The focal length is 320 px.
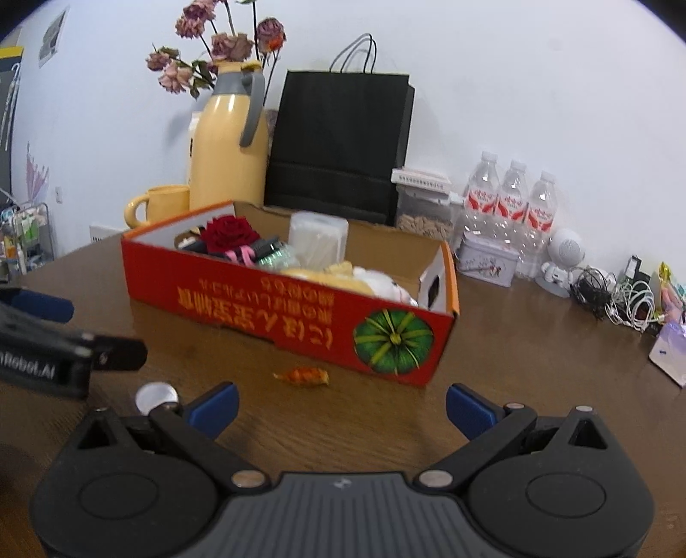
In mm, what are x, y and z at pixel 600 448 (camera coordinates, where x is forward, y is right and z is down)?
(59, 70, 38)

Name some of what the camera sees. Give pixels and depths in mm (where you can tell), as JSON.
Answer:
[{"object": "red cardboard box", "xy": [275, 309], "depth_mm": 247}, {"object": "clear plastic container", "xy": [318, 236]}, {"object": "plush toy", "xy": [365, 279]}, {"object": "small orange wrapped candy", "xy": [302, 376], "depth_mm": 225}, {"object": "white round cap", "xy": [157, 397]}]

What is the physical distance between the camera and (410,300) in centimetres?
32.5

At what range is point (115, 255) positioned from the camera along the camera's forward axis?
1.303 feet

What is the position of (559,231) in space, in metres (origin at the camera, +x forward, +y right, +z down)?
(0.511, 0.425, -0.152)

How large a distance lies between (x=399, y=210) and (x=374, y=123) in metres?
0.163

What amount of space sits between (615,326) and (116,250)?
0.901 meters

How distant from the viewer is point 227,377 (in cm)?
22.4

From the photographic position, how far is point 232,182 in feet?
1.540

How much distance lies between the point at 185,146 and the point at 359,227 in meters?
0.659

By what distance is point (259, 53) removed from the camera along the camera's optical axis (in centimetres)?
43.6

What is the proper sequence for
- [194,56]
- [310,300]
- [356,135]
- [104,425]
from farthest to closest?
[194,56]
[356,135]
[310,300]
[104,425]

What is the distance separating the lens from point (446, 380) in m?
0.263

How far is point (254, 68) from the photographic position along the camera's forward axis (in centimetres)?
40.1

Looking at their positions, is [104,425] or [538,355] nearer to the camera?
[104,425]

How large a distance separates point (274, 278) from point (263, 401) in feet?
0.294

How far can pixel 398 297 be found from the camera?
0.995 feet

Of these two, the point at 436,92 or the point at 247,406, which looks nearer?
the point at 247,406
